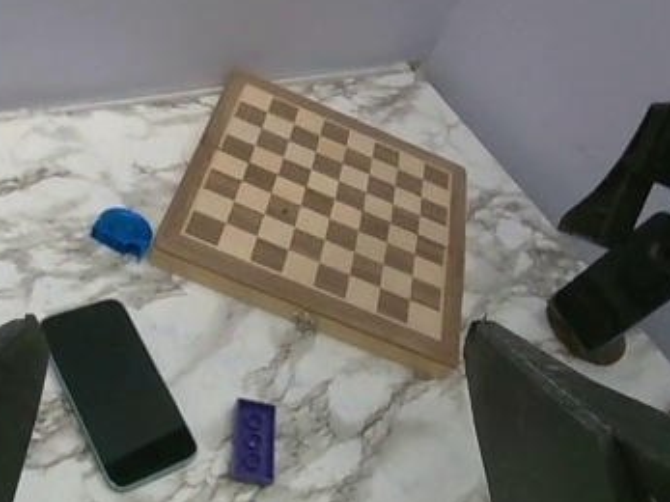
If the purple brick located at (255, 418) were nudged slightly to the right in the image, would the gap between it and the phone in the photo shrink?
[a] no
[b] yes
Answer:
a
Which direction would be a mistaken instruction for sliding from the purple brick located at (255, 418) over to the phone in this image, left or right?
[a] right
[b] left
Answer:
a
